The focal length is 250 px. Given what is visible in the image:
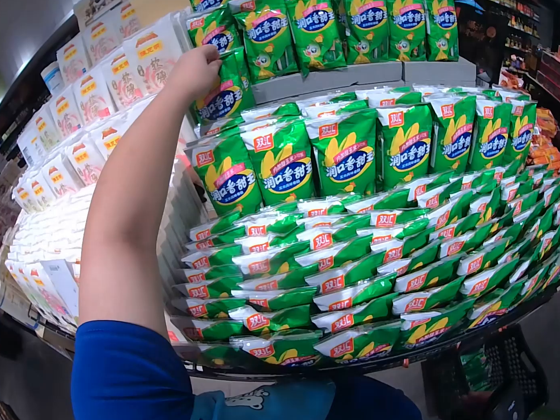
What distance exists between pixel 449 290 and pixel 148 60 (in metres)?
0.640

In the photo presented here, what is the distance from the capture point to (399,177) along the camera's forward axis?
0.395 m

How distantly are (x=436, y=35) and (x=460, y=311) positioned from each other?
21.88 inches

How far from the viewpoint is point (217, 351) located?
0.263 m

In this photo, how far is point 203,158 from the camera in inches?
15.27

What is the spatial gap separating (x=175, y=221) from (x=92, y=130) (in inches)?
12.56

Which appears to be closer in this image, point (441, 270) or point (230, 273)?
point (441, 270)

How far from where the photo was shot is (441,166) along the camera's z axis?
377mm

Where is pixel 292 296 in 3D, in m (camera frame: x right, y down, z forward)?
(0.015, 0.106, 0.293)

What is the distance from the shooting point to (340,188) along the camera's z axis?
41.8cm

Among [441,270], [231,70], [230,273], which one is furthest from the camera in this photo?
[231,70]

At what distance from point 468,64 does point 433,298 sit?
576 mm

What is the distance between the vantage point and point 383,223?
0.355 metres

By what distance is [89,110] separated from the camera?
47.5 centimetres

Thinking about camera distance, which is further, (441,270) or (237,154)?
(237,154)

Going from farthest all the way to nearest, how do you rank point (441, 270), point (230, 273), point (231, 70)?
point (231, 70) > point (230, 273) > point (441, 270)

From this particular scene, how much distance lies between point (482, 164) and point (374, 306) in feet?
1.170

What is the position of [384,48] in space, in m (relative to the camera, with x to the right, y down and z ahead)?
(0.223, -0.350, 0.416)

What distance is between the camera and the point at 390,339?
253mm

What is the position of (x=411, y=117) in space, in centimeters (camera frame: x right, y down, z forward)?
(21.0, -14.8, 33.8)

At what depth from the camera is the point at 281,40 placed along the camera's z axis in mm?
410

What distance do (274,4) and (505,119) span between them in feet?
1.656
